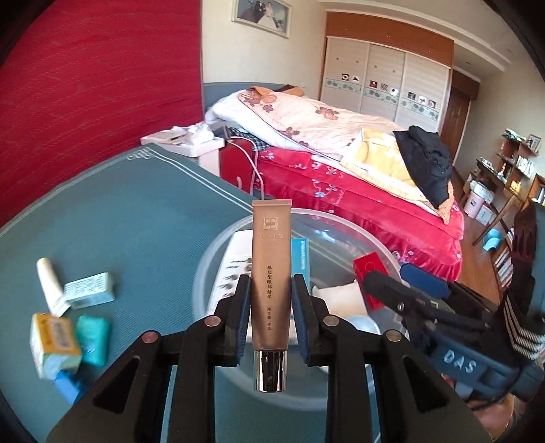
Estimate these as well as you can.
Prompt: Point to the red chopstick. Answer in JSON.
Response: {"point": null}

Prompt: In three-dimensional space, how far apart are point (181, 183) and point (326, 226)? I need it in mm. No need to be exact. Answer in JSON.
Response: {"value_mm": 275}

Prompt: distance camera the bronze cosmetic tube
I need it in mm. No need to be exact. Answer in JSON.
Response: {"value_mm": 116}

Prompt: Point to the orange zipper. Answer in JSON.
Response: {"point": null}

